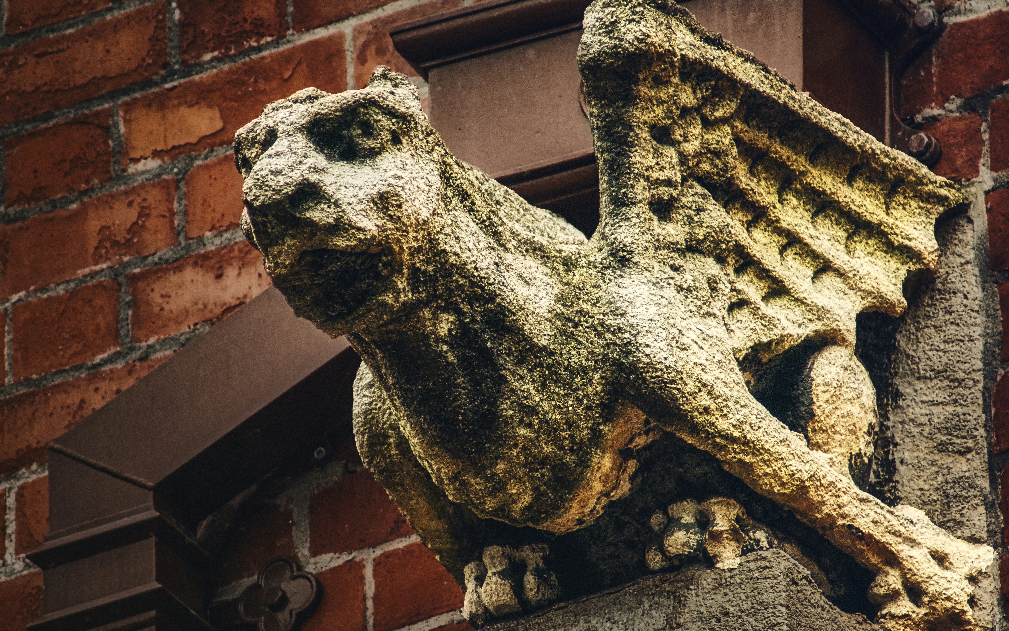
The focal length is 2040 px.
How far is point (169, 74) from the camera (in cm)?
179.5
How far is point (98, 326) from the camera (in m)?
1.74
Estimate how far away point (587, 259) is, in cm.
115.9
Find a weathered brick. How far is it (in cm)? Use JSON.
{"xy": [225, 101], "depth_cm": 175.4}
